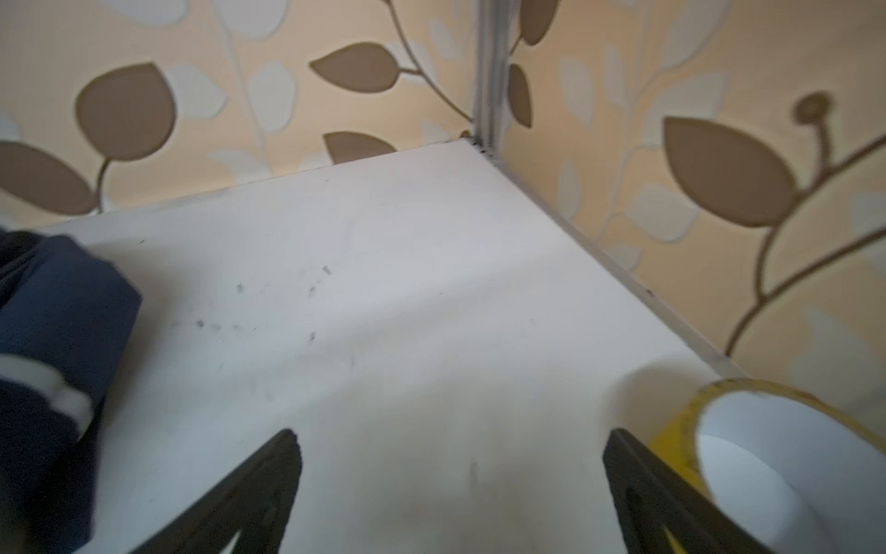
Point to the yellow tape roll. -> (768,455)
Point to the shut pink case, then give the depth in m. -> Not in the image.
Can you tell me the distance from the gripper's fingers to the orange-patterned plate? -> No orange-patterned plate in view.
